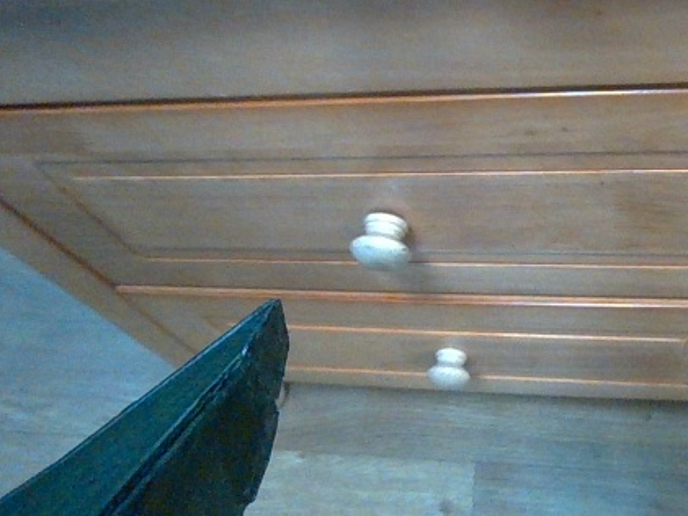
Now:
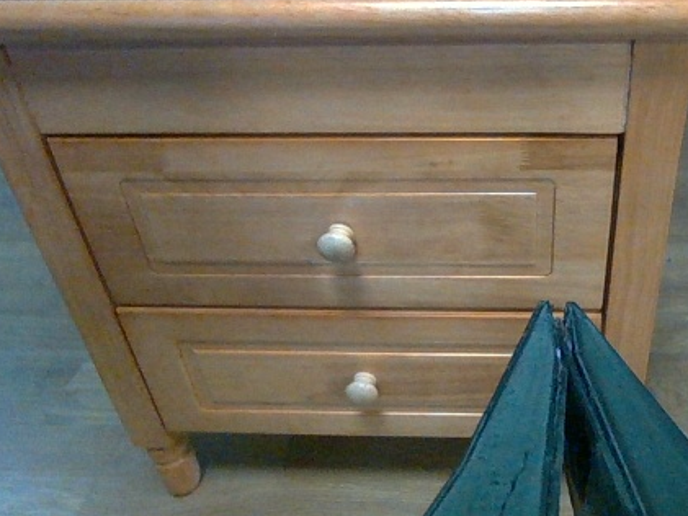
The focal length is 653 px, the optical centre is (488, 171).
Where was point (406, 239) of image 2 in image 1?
[491, 227]
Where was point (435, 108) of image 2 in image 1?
[530, 47]
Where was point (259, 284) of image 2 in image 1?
[285, 271]
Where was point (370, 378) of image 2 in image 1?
[456, 355]
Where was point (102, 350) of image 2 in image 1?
[121, 321]
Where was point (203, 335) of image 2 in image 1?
[233, 313]
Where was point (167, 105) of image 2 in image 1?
[43, 62]
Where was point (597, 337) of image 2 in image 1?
on the gripper
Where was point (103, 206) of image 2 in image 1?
[33, 191]
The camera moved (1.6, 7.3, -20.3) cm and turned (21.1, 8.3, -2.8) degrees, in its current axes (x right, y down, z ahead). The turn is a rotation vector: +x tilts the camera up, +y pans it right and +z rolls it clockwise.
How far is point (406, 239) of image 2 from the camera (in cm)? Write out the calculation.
Same point in image 1: (491, 227)
Lens distortion: small
Without the rotation = (491, 227) rotated by (-21.1, -8.3, 2.8) degrees = (380, 490)
Parallax in y = 490 − 239 = 251 px
Pixels from centre = 490 − 171 = 319 px
Depth = (focal length × move down − pixels from centre × move ahead) / parallax = (653 × 7.3 − 319 × (-20.3)) / 251 = (4766.9 − (-6475.7)) / 251 = 11242.6 / 251 = 44.8 cm
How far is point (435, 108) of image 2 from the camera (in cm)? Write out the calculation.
Same point in image 1: (530, 47)
Lens distortion: small
Without the rotation = (530, 47) rotated by (-21.1, -8.3, 2.8) degrees = (434, 290)
Parallax in y = 290 − 108 = 182 px
Pixels from centre = 290 − 171 = 119 px
Depth = (focal length × move down − pixels from centre × move ahead) / parallax = (653 × 7.3 − 119 × (-20.3)) / 182 = (4766.9 − (-2415.7)) / 182 = 7182.6 / 182 = 39.5 cm
